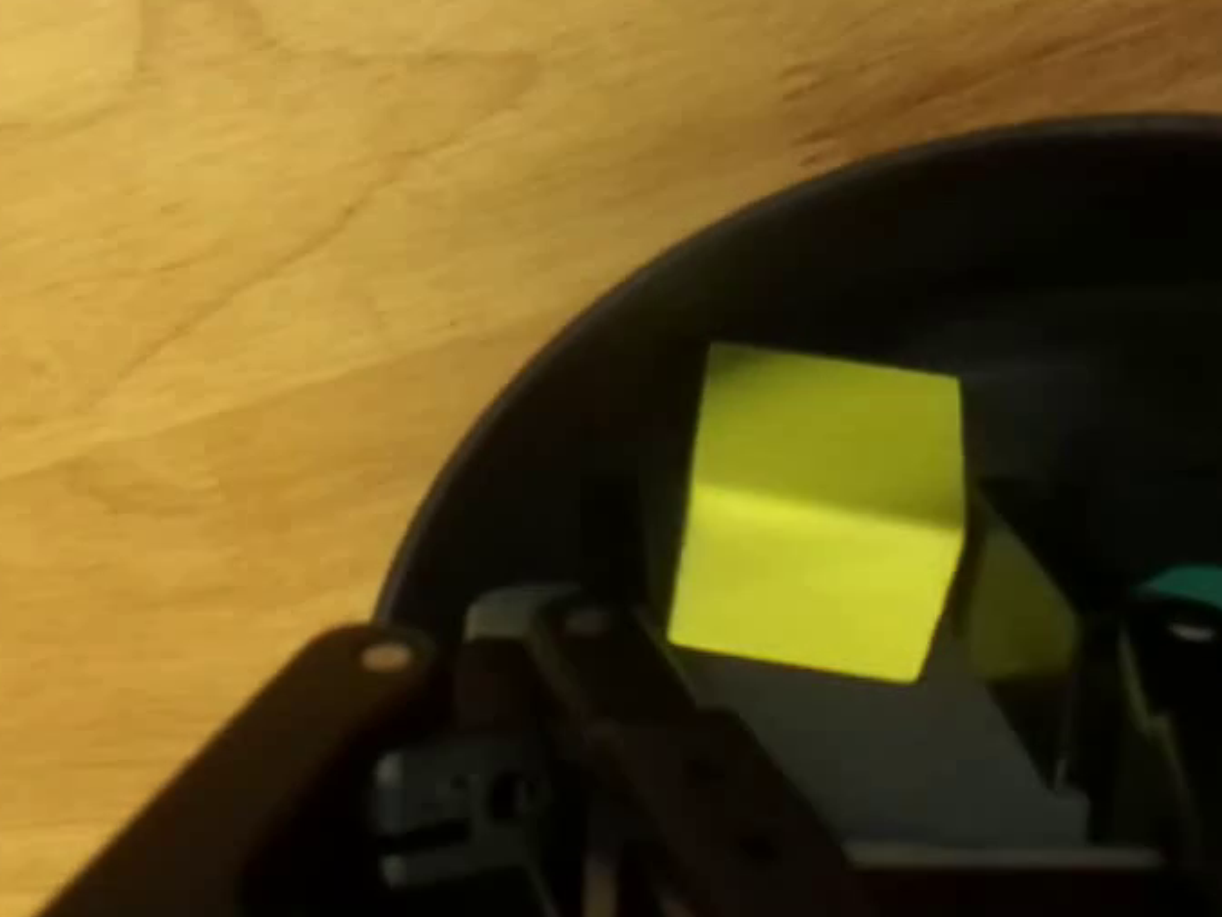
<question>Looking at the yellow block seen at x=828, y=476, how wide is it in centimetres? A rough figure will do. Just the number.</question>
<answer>3</answer>
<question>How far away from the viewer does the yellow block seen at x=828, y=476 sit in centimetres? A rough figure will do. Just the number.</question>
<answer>16</answer>
